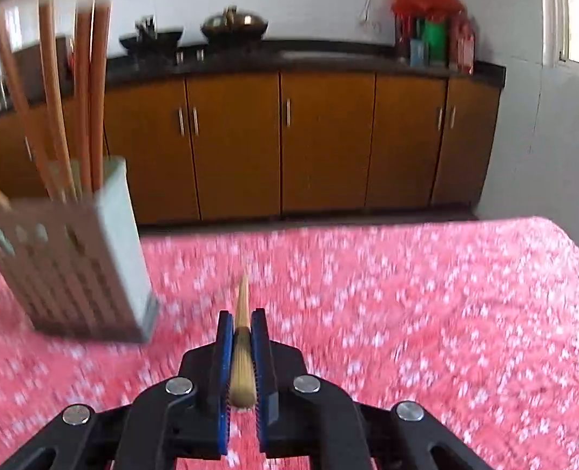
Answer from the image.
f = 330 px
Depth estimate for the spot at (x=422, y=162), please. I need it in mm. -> Roughly 1508 mm.
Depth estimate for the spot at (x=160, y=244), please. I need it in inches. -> Roughly 14.6 in.
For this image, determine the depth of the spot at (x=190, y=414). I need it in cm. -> Roughly 6.6 cm.
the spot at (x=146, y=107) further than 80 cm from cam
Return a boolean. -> True
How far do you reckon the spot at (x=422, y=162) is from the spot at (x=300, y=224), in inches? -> Roughly 26.5 in.
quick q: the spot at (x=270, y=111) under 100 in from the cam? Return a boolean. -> True
